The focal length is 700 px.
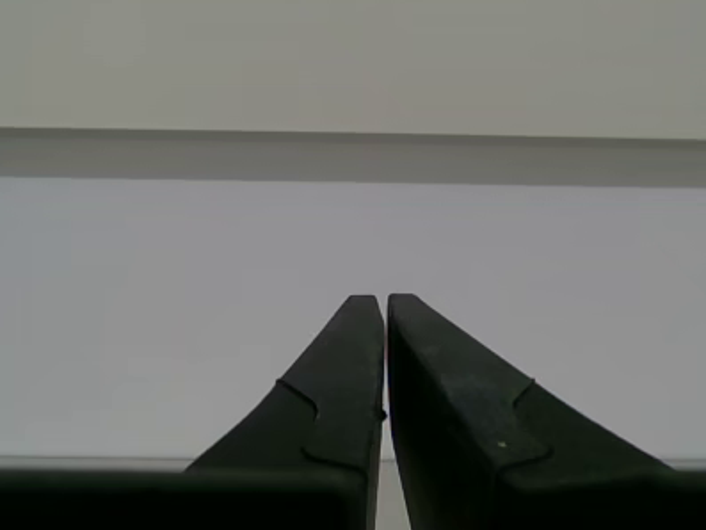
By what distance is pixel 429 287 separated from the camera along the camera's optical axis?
0.557m

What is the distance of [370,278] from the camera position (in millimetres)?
549

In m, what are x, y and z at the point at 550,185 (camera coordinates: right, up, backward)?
(0.147, 0.060, -0.532)

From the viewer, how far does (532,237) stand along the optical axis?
547 millimetres

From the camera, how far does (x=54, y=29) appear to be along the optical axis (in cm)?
41.0

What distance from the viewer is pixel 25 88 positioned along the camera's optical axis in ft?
1.388

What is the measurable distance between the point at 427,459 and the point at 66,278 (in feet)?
1.637

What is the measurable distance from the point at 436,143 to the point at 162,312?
246 millimetres

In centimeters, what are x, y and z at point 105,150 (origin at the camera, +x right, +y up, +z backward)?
(-17.8, 8.2, -49.0)

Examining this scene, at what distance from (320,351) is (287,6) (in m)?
0.376

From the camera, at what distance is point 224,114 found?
0.443 metres

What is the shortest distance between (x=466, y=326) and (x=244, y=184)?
21.0cm

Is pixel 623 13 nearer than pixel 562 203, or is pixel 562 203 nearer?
pixel 623 13

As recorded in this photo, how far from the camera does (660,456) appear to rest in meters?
0.634

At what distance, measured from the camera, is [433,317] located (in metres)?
0.098

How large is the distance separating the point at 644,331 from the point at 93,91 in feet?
1.509

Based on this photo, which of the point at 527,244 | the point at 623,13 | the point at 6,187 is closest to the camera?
the point at 623,13

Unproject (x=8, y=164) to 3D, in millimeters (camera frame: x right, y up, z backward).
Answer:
(-249, 72, -488)

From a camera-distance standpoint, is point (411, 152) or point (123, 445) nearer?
point (411, 152)

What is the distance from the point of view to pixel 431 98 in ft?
1.483

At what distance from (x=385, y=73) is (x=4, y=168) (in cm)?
28.1

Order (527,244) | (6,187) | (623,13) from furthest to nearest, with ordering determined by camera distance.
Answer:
1. (527,244)
2. (6,187)
3. (623,13)

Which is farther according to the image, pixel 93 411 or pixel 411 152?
pixel 93 411
